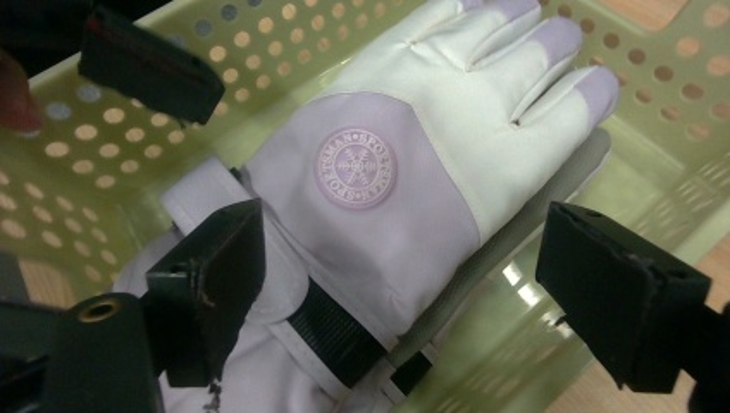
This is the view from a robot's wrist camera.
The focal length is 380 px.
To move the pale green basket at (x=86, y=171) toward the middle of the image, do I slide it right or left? right
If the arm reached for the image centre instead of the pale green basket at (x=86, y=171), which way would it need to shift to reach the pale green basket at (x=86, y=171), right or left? left
